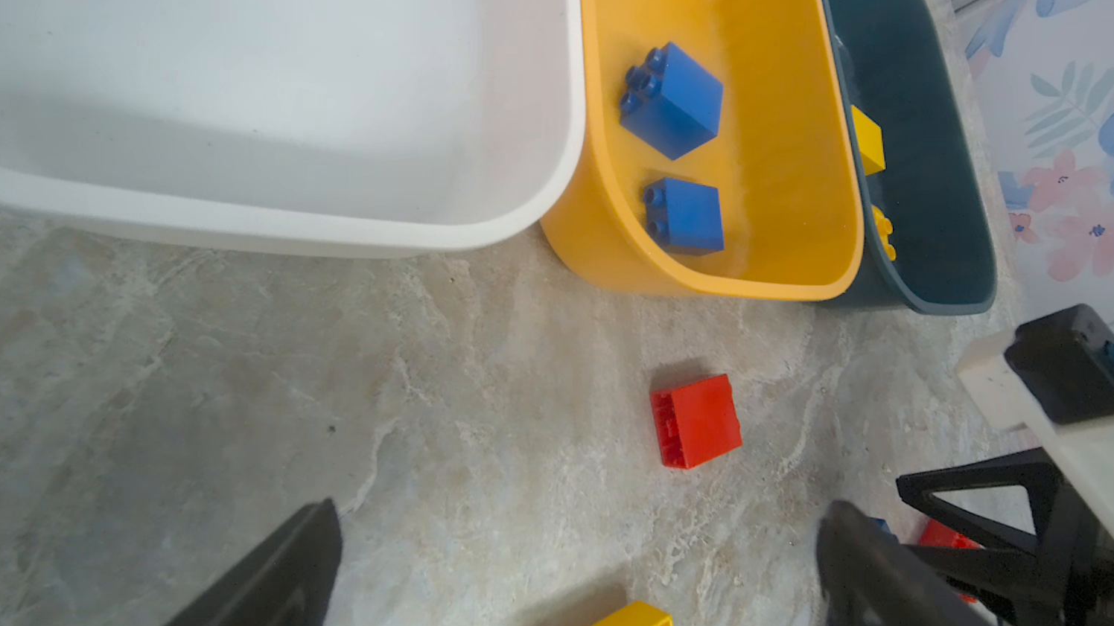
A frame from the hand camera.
### How far are the blue lego at pixel (671, 105) and the white tub at pixel (228, 5) from each other?
176 millimetres.

### will need to grip the blue lego at pixel (671, 105), how wide is it
53 millimetres.

### what is distance of the white tub to the camera
168 millimetres.

